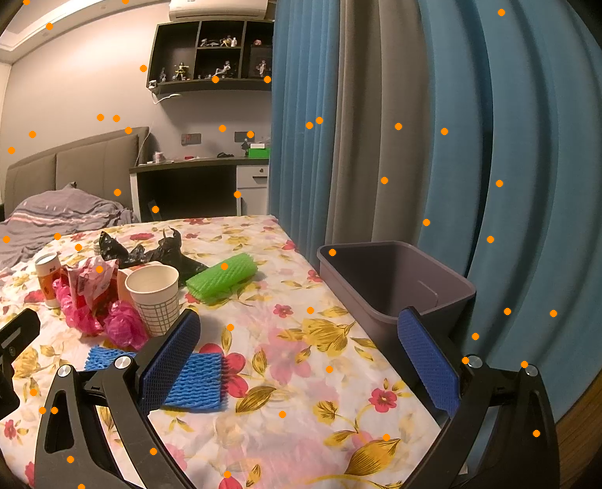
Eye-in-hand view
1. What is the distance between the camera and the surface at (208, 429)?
0.154 m
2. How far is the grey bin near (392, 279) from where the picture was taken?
0.531 m
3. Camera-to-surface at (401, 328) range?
0.100 m
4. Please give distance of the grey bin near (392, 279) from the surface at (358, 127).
0.375 m
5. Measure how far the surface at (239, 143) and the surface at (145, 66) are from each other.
1.173 m
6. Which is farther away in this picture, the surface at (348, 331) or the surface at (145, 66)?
the surface at (145, 66)
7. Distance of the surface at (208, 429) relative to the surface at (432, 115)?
0.610 m
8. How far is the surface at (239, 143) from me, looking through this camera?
1.876 m
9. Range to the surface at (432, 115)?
0.398 m
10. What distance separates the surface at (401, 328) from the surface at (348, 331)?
0.207 m
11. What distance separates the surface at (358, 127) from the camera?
0.533 m
